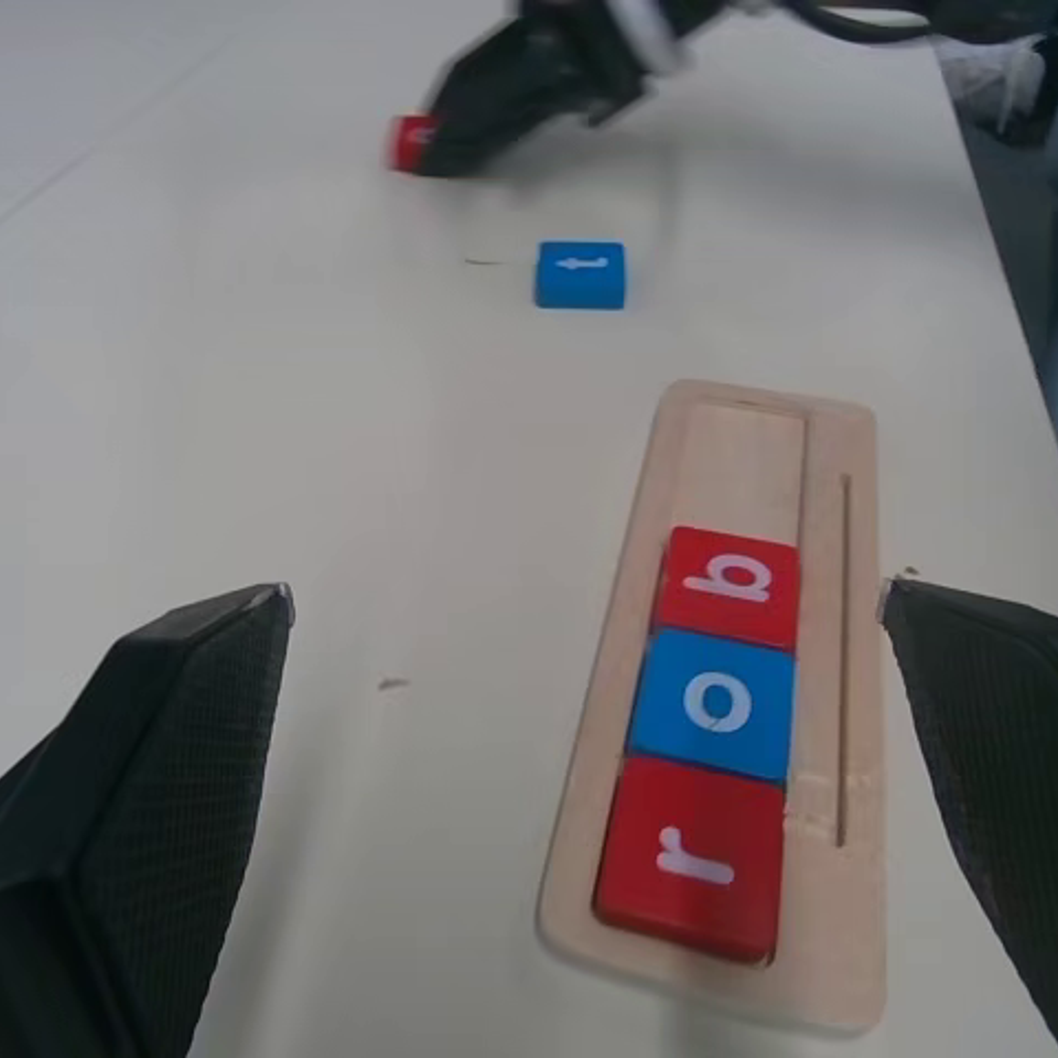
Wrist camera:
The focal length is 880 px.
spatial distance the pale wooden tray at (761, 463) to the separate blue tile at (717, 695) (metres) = 0.082
